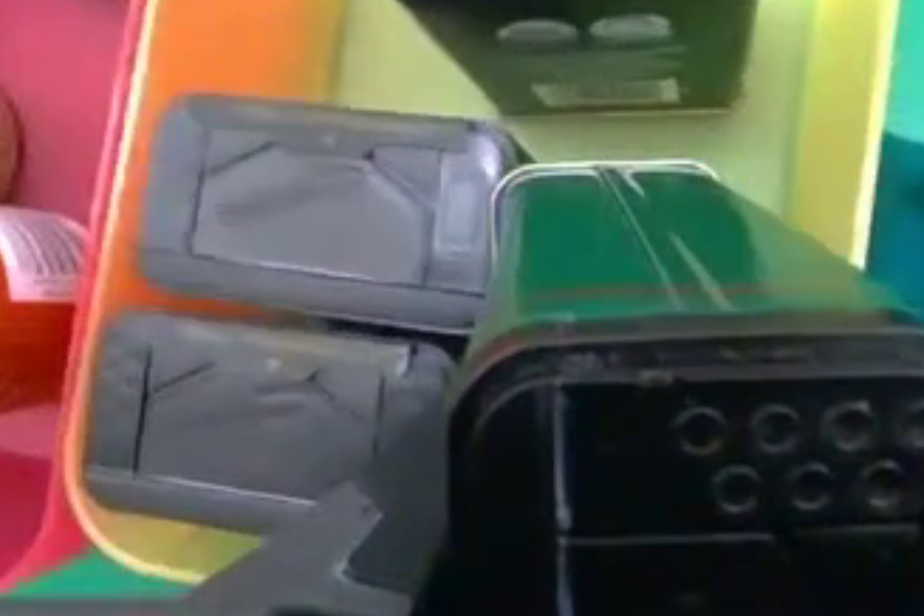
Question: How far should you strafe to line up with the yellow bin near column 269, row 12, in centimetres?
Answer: 6.9 centimeters left.

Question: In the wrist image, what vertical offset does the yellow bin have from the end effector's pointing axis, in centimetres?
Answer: 3.5 centimeters up.

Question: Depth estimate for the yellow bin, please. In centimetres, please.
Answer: About 19.4 centimeters.

